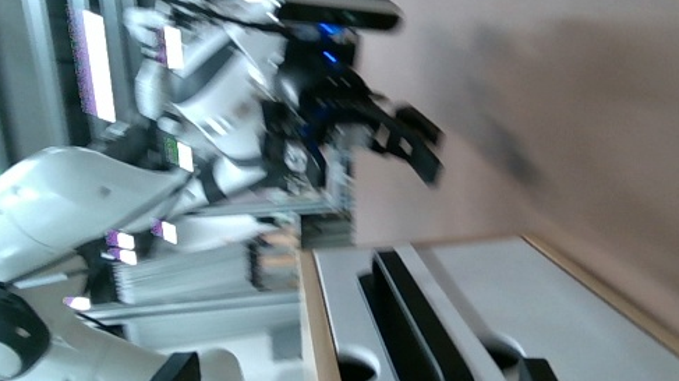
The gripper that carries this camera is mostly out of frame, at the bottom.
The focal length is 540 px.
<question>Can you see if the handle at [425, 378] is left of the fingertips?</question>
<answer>no</answer>
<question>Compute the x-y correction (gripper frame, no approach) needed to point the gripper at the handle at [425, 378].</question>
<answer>2.4 cm right and 4.7 cm down</answer>
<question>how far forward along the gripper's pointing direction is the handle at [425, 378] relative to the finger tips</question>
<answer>8.2 cm</answer>
